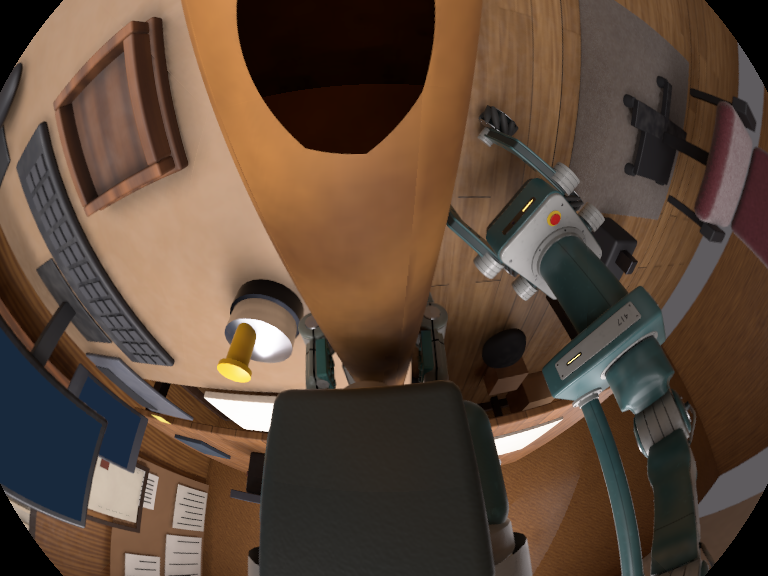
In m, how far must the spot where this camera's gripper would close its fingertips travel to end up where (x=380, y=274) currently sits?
0.09

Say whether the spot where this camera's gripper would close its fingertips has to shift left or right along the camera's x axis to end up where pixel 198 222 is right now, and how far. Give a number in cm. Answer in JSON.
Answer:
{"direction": "left", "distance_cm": 21.0}

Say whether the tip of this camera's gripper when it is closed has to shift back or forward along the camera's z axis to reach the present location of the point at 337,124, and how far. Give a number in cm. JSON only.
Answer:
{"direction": "back", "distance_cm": 8.1}

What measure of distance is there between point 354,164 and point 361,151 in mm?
31

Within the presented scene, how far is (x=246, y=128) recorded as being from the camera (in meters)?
0.01

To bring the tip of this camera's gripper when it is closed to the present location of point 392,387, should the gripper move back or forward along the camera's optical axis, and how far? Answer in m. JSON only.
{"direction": "back", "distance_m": 0.081}

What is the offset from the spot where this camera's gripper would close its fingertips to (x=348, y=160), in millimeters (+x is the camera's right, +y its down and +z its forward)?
(3, -9, -102)

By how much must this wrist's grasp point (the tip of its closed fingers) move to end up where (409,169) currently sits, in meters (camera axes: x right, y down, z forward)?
(0.007, -0.010, -0.100)

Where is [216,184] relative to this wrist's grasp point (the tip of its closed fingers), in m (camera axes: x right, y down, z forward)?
(-0.169, -0.108, 0.097)

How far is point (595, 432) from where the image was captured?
399 millimetres

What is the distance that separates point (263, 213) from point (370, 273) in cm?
1.4

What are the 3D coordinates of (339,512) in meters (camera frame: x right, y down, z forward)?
(-0.006, 0.029, 0.024)

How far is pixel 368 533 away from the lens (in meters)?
0.02

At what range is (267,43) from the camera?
0.02 m

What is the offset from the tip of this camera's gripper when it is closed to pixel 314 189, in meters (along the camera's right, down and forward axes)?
(-0.001, -0.008, -0.100)

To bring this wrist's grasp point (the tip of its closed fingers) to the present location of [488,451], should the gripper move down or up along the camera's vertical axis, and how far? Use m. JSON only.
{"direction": "down", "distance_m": 0.036}

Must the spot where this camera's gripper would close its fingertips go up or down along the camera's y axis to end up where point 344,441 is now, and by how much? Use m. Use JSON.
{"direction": "down", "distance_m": 0.022}

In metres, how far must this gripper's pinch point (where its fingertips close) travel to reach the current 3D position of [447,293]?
1.29

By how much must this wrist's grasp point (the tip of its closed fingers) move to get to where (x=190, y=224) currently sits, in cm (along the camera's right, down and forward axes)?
(-22.4, -7.5, 12.2)

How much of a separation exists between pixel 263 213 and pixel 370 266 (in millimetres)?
14
